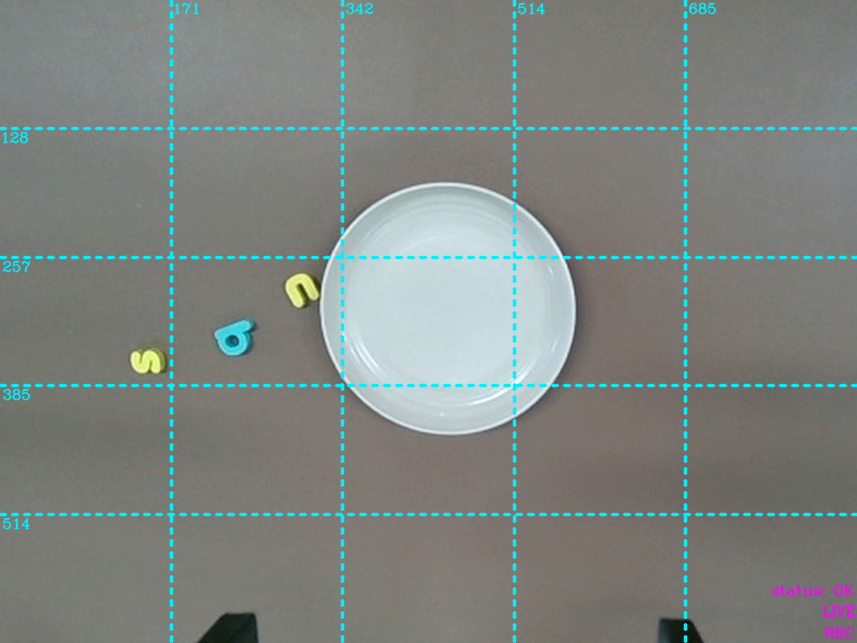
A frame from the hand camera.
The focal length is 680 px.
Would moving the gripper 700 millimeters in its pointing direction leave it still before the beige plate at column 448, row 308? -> no
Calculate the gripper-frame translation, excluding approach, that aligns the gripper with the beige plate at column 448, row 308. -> left by 34 millimeters, up by 77 millimeters
